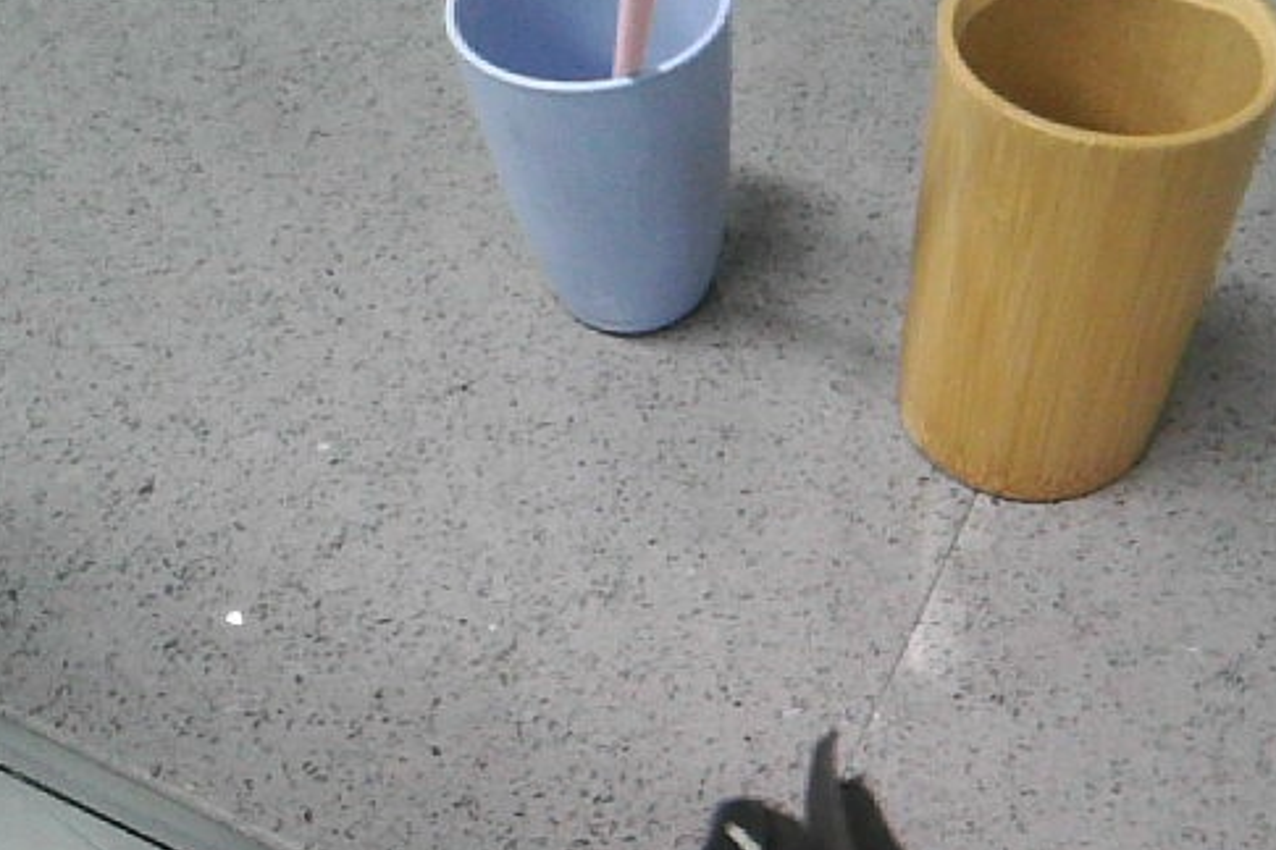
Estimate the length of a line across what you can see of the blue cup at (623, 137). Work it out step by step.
Actual span ≈ 7.0 cm
Edges: (484, 137), (728, 137)
Apparent span = 728 − 484 = 244 px
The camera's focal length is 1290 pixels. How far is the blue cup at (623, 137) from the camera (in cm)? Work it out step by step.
Distance from the camera = focal length × actual span ÷ apparent span = 1290 × 7.0 ÷ 244 = 37.0 cm
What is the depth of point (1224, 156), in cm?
28.9
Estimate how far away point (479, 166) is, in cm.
48.0
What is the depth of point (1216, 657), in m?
0.358
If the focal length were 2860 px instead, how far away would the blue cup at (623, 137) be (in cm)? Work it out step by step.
Distance from the camera = focal length × actual span ÷ apparent span = 2860 × 7.0 ÷ 244 = 82.0 cm
